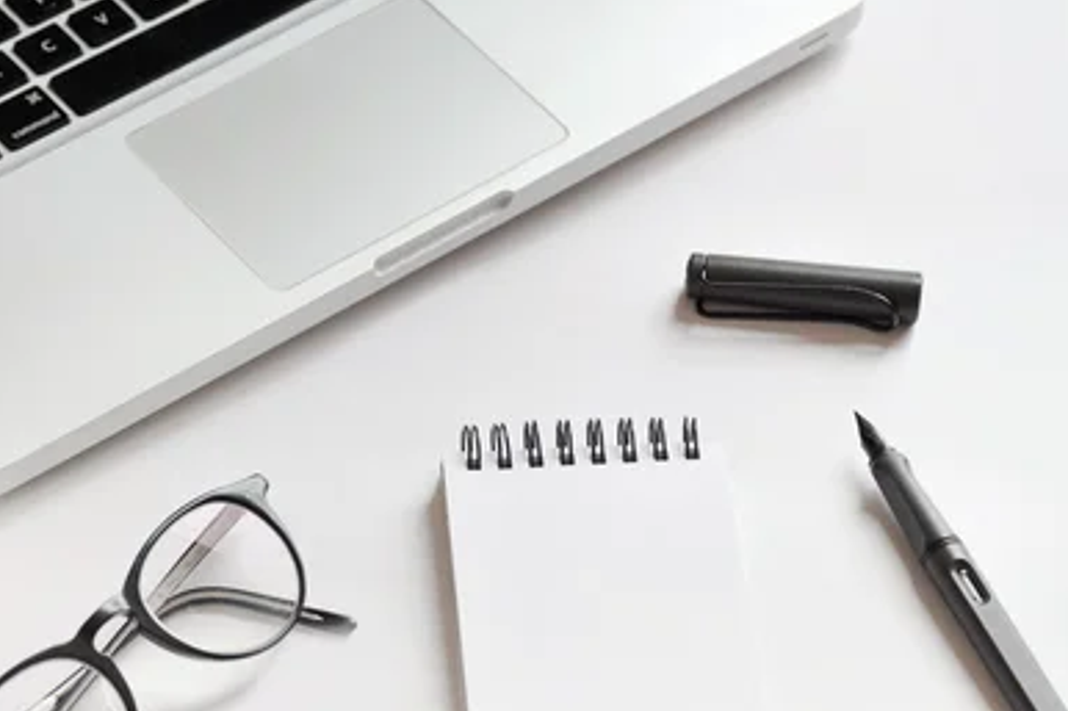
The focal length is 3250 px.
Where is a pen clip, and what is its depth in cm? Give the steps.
Pixel: (795, 289)
Endpoints: (695, 300), (900, 314)
Span in the image = √((900 − 695)² + (314 − 300)²) = 205 px
True span ≈ 5.7 cm
Depth = focal length × true span ÷ span in the image = 3250 × 5.7 ÷ 205 = 90.4 cm
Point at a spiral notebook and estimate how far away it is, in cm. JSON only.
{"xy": [604, 640], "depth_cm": 84.3}
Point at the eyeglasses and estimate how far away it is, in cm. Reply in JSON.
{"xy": [84, 693], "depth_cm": 84.5}
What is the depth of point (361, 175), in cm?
91.2
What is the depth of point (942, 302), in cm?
92.0
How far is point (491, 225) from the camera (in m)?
0.922
